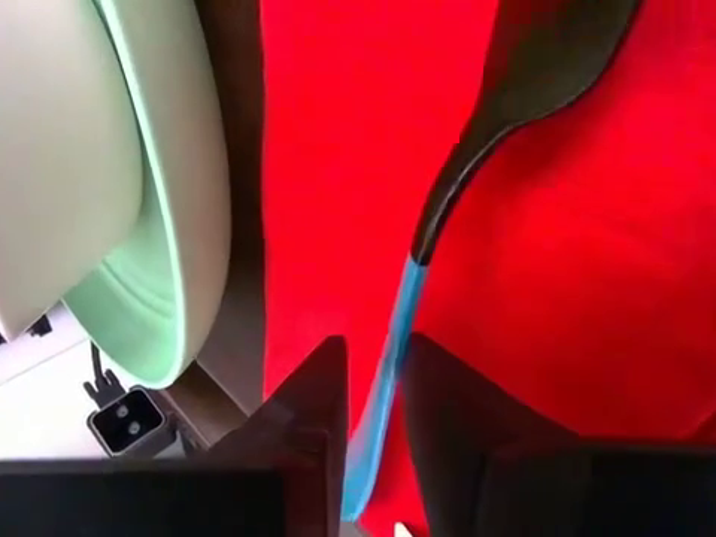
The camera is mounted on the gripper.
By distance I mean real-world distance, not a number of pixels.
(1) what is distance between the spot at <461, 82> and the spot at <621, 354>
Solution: 0.051 m
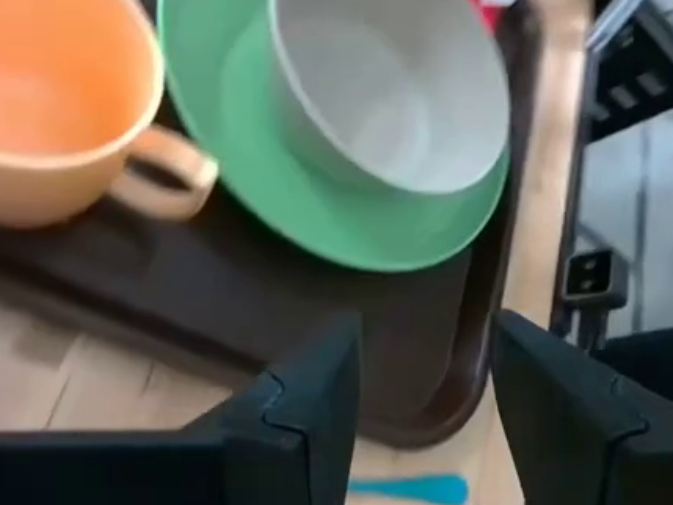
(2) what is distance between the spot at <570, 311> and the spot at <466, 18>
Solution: 0.252 m
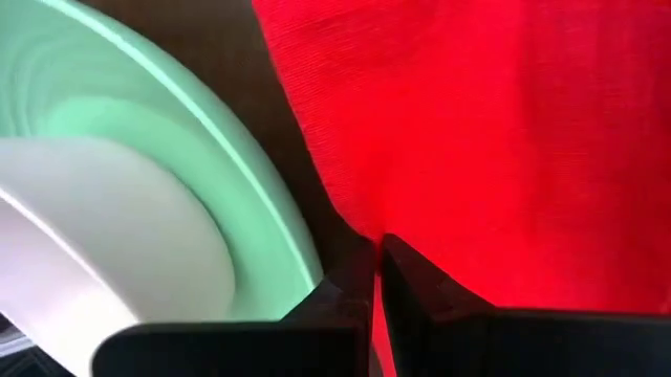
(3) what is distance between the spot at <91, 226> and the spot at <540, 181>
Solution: 0.152 m
